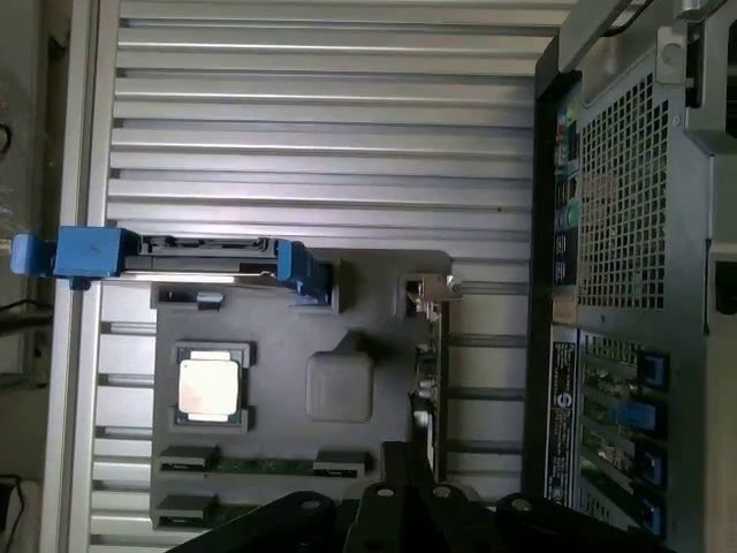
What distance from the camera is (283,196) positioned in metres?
0.35

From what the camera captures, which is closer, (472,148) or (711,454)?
(711,454)

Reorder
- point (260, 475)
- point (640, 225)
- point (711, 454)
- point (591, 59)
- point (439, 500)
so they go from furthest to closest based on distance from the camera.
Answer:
point (260, 475)
point (591, 59)
point (640, 225)
point (711, 454)
point (439, 500)

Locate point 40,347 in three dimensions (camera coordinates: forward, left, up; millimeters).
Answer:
(1173, 855, -171)

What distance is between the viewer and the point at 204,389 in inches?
12.66

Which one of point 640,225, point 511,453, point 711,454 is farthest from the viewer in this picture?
point 511,453

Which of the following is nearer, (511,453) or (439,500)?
(439,500)

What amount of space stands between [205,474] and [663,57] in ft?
1.14

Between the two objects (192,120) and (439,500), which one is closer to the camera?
(439,500)

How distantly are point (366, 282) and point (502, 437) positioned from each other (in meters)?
0.15

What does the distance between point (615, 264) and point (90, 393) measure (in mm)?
374

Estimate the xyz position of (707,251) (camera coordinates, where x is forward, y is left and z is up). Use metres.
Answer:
(0.170, -0.129, 0.011)

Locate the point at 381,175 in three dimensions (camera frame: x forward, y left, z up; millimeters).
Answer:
(349, -11, 82)

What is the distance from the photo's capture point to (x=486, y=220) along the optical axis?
0.35 metres

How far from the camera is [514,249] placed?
1.130 ft

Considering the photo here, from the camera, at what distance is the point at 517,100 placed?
1.145 feet

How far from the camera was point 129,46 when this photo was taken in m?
0.36

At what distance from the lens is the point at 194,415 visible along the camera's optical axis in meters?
0.32

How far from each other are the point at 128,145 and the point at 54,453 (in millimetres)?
246

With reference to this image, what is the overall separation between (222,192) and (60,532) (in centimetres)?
29.0

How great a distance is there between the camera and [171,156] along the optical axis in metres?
0.35

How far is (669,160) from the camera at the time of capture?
7.66 inches

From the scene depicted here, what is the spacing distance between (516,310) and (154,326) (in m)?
0.28
